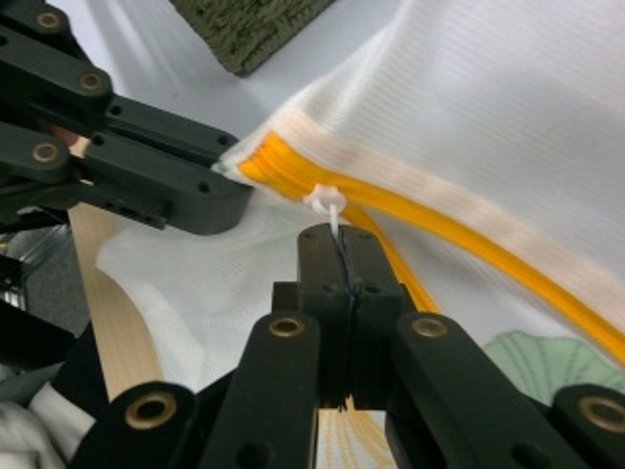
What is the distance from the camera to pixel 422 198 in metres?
0.13

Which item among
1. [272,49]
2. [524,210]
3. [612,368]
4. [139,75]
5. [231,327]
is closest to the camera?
[612,368]

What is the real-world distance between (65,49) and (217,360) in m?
0.11

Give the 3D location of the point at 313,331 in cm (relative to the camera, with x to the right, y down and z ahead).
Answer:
(0.0, 1.6, 6.9)

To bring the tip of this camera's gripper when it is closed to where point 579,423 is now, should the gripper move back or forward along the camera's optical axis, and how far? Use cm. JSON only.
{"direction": "back", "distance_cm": 5.9}

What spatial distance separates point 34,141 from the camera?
9.5cm

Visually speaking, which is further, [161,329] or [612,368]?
[161,329]

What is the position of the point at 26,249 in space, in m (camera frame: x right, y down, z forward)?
(-0.871, 0.045, 1.251)

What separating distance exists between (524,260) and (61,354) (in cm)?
46.9

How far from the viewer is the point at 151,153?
0.10 m

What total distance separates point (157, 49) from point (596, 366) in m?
0.25

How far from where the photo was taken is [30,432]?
26.8 cm

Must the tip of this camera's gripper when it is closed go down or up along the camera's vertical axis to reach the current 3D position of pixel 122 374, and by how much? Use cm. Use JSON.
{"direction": "down", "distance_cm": 5.6}

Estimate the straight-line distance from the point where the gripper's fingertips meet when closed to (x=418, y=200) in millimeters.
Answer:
37

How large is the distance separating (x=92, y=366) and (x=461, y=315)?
272 millimetres

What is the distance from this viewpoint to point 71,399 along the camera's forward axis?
0.29 meters

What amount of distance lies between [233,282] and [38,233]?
4.438 ft

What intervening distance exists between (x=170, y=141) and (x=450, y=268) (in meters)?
0.08

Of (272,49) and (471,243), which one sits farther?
(272,49)

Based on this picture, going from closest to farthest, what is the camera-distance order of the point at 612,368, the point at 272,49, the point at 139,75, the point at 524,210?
the point at 612,368
the point at 524,210
the point at 272,49
the point at 139,75

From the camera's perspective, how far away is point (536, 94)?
131 mm

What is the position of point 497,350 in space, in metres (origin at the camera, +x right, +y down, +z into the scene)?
(0.048, 0.030, 0.111)

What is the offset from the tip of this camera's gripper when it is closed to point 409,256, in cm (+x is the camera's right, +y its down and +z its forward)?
(2.5, -0.1, 1.8)

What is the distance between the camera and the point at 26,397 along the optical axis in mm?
341

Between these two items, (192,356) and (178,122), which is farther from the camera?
(192,356)

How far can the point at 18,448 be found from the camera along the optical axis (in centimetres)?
25.8

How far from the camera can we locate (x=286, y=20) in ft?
0.62
